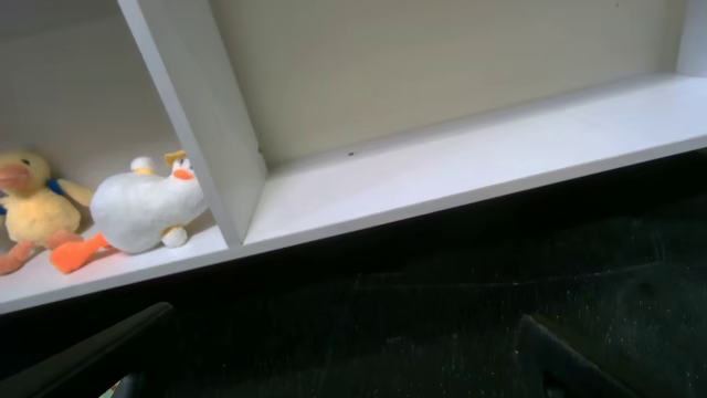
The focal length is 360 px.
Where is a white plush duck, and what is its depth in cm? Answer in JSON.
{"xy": [146, 205], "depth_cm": 32.2}
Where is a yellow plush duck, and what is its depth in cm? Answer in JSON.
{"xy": [42, 216], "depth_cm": 39.4}
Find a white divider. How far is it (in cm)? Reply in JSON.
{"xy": [172, 25], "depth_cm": 27.8}
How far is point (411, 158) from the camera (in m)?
0.41
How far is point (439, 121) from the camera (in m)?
0.49
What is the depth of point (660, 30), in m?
0.47
